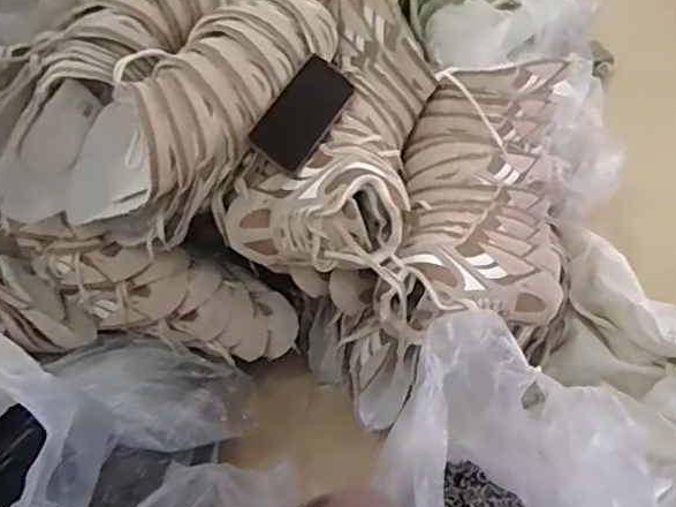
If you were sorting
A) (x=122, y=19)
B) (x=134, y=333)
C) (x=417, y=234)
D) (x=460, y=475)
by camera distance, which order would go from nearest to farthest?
(x=460, y=475)
(x=417, y=234)
(x=122, y=19)
(x=134, y=333)

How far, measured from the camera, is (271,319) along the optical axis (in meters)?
1.02

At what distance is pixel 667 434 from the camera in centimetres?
92.8

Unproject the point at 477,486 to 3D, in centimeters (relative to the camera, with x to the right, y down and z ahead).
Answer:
(16.0, 26.7, 71.7)

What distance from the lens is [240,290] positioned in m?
0.99

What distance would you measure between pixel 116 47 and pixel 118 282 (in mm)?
323

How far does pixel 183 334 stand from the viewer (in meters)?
1.00

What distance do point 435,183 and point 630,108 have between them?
0.87 meters

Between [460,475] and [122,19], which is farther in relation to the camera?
[122,19]

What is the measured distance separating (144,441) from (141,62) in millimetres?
504

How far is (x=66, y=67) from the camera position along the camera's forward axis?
886 mm

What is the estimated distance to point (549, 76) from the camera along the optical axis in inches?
39.44

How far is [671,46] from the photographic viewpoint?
177.0cm

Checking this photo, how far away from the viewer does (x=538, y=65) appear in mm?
984

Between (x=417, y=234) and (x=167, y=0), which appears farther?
(x=167, y=0)

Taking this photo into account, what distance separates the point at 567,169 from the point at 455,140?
1.096 ft

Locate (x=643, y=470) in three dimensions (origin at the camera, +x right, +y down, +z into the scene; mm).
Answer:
(310, 220, 625)

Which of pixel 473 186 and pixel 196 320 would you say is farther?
pixel 196 320

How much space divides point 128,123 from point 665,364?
858 millimetres

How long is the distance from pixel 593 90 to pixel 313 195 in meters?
0.89

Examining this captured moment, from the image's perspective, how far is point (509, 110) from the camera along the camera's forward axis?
0.94m

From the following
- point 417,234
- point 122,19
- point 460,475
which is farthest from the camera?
point 122,19

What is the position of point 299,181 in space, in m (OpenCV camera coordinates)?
(-0.046, -0.089, 0.843)
